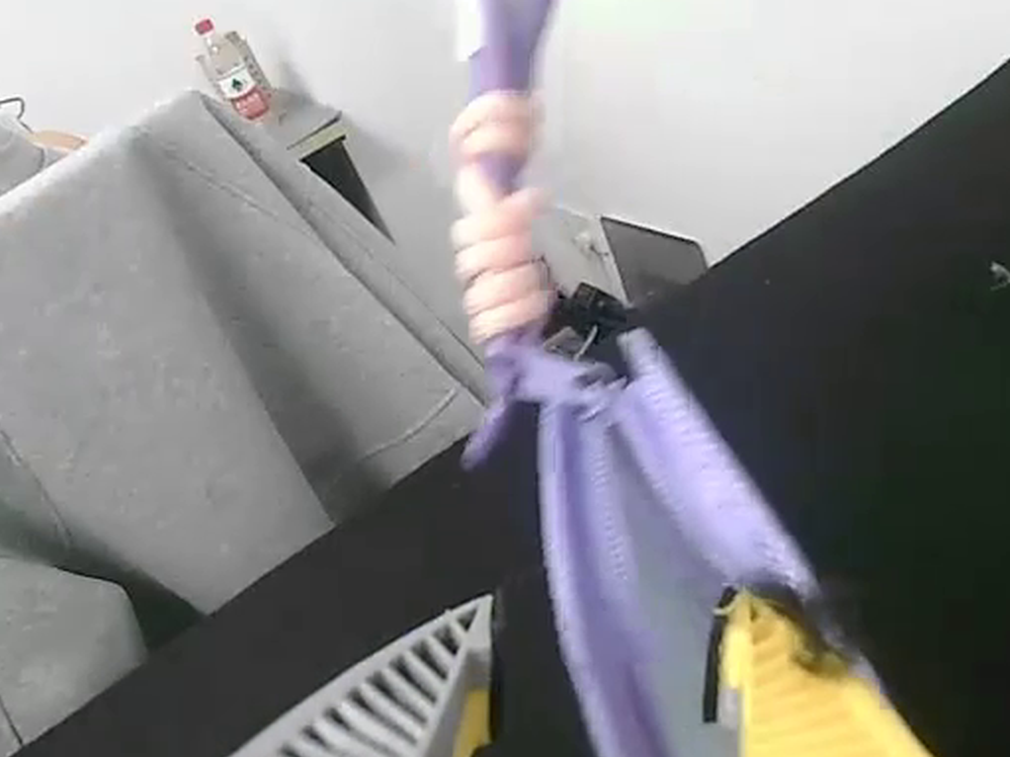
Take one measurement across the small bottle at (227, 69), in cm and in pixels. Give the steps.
Physical size: about 10.1 cm
Edges: (209, 80), (252, 56)
Apparent size = sqrt((252 - 209)^2 + (80 - 56)^2) = 49 px
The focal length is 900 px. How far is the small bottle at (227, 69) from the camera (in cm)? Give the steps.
Depth = focal length * physical size / apparent size = 900 * 10.1 / 49 = 185.5 cm
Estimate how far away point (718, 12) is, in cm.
121.7
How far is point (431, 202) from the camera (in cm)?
208.6
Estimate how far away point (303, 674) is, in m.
0.444
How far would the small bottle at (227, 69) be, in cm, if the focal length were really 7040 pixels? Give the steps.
Depth = focal length * physical size / apparent size = 7040 * 10.1 / 49 = 1451.1 cm
